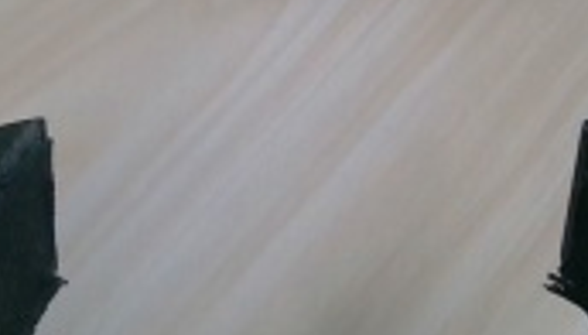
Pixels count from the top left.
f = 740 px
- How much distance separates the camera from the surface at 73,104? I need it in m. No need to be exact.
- 0.19 m
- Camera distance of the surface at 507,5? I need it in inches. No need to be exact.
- 9 in
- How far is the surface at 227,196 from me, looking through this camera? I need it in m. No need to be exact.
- 0.18 m
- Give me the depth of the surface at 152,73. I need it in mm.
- 203 mm
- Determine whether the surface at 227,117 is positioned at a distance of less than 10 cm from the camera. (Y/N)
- N
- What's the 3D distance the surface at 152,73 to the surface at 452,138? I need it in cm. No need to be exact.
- 8 cm
